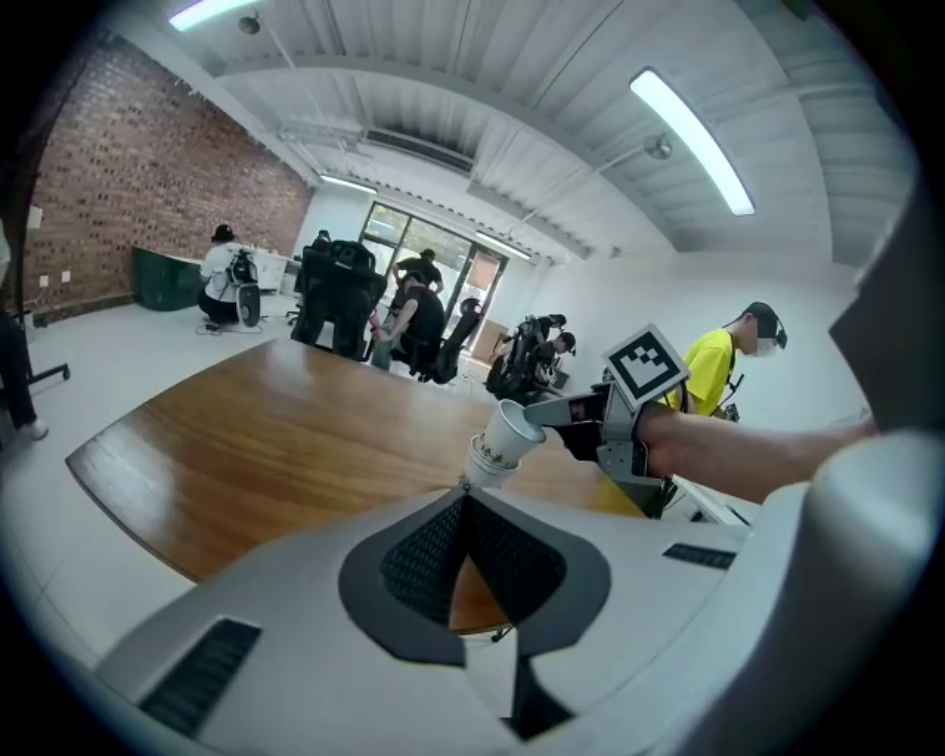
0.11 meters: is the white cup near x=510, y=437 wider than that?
no
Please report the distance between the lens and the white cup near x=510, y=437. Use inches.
~9.6 inches
